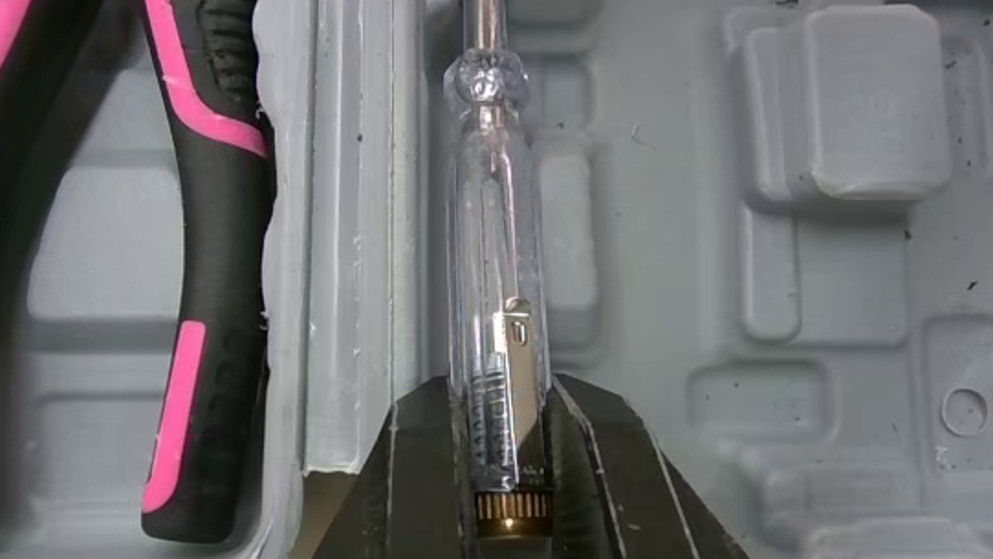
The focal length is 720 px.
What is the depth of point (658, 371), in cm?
10.9
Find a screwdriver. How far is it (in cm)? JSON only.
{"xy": [486, 182], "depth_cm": 10.6}
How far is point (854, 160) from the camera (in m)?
0.10
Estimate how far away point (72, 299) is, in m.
0.12
